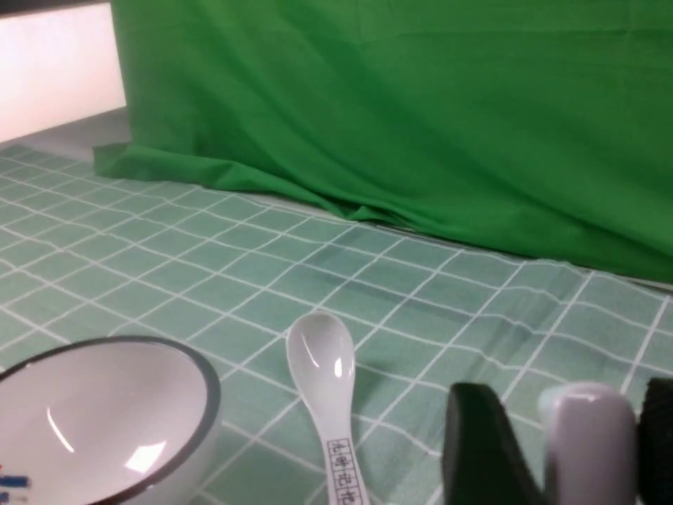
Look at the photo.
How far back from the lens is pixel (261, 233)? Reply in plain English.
About 53.0 centimeters.
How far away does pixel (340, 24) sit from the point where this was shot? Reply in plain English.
The camera is 50.0 centimeters from pixel (340, 24).
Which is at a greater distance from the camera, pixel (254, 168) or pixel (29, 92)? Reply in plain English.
Pixel (29, 92) is more distant.
